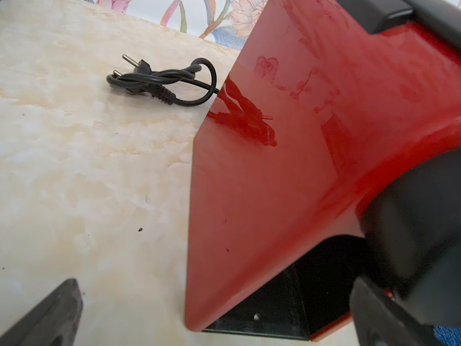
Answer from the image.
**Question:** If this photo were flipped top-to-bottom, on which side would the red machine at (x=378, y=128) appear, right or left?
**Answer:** Right.

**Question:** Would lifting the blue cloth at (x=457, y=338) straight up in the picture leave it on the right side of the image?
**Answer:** Yes.

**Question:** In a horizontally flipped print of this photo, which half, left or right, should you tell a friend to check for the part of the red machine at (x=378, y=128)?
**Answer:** Left.

